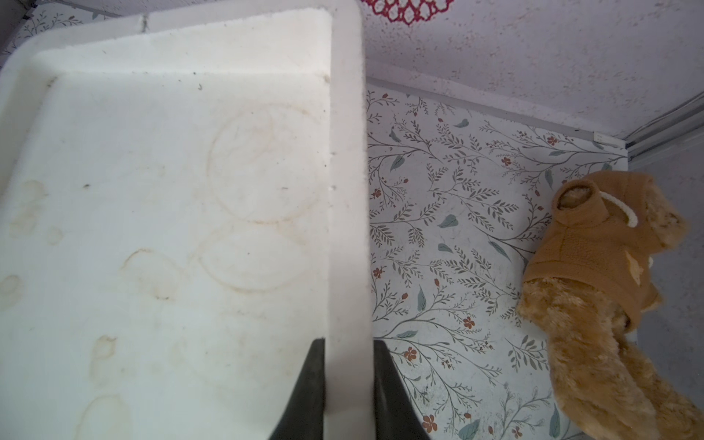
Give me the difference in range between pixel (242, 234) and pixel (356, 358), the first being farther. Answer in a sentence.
The depth gap between pixel (356, 358) and the farther pixel (242, 234) is 0.044 metres.

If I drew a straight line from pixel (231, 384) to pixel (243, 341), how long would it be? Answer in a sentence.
Measured point to point, pixel (231, 384) and pixel (243, 341) are 0.015 metres apart.

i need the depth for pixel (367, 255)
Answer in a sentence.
Pixel (367, 255) sits 0.081 metres from the camera.

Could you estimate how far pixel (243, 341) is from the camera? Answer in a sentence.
The depth of pixel (243, 341) is 0.104 metres.

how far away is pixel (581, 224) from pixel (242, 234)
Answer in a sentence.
The real-world distance between pixel (242, 234) and pixel (581, 224) is approximately 0.355 metres.

